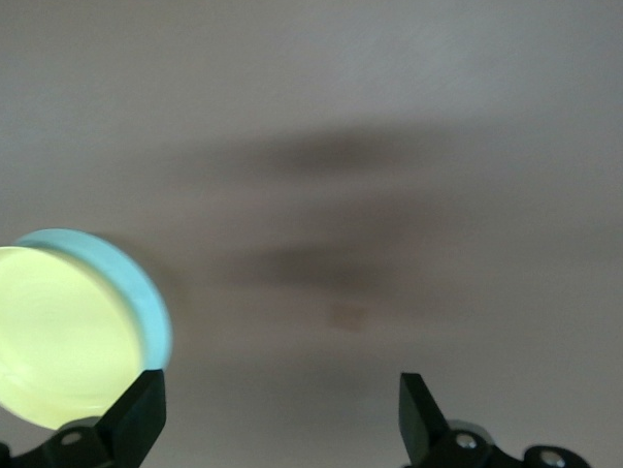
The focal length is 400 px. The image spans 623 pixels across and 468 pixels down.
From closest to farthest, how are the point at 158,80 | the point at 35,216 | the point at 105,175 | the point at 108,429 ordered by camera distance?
the point at 108,429, the point at 158,80, the point at 105,175, the point at 35,216

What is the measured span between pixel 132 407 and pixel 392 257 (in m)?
0.223

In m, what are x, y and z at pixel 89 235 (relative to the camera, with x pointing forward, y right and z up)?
(0.349, -0.196, -0.001)

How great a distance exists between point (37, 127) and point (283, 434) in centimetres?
34.8

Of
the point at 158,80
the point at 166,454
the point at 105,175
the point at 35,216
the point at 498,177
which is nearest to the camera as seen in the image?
the point at 498,177

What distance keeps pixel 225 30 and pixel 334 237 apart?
0.168 metres

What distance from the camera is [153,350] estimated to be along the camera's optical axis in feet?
1.136

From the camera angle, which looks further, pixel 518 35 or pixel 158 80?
pixel 158 80

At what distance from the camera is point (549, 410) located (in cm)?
32.4

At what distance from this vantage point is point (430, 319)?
0.317 metres

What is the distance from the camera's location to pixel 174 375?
15.02 inches

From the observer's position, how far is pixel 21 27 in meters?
0.306

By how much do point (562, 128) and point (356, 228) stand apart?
0.504 ft

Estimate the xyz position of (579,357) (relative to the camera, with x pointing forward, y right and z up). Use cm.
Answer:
(30.6, 20.8, -9.6)

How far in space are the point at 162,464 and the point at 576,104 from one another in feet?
1.620

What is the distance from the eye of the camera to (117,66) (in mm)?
301

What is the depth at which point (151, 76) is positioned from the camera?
11.77 inches

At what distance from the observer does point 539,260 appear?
0.948 ft

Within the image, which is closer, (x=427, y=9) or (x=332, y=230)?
(x=427, y=9)

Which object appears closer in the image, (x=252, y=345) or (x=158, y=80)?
(x=158, y=80)

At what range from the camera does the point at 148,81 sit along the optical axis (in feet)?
0.985

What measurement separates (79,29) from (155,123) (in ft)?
0.284

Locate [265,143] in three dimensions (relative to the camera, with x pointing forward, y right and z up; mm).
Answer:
(299, -34, 68)
